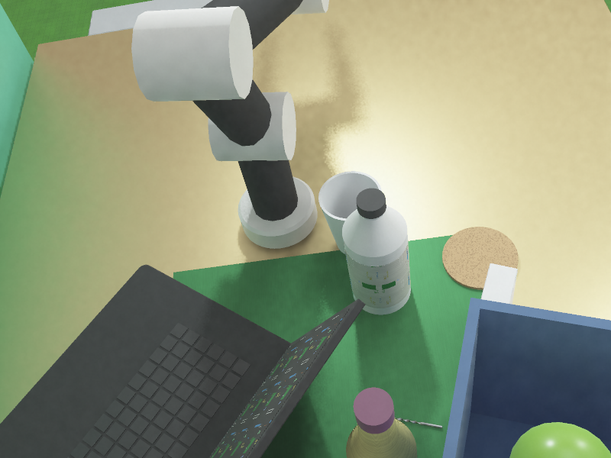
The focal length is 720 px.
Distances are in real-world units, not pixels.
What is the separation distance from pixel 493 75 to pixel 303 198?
0.361m

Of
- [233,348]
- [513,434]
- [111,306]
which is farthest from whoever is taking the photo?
[111,306]

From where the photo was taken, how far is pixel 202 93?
1.994ft

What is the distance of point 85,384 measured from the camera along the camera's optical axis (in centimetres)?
83.3

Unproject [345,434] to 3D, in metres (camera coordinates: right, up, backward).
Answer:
(0.043, -0.219, -0.764)

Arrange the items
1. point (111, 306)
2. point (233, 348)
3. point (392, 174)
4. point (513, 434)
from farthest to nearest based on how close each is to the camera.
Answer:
point (392, 174) → point (111, 306) → point (233, 348) → point (513, 434)

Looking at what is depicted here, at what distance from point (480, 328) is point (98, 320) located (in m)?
0.487

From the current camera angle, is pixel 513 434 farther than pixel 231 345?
No

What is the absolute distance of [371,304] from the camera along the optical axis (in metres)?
0.830

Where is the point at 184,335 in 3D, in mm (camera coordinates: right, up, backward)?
(-144, -127, -852)

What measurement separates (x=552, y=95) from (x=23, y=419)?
2.654ft

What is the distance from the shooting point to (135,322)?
0.873 m

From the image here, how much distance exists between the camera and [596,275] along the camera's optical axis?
2.741ft

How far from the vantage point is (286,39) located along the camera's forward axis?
1178 millimetres

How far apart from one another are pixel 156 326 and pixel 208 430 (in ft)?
0.504

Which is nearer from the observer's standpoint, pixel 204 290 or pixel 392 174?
pixel 204 290

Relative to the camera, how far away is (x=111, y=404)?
2.662 feet

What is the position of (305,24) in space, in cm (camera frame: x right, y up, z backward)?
(0.1, 34.1, -119.4)

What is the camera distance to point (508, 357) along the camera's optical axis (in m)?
0.637

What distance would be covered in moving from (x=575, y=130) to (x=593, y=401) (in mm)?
440

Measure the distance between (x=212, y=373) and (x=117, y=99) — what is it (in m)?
0.536

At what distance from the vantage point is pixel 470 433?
2.435 ft
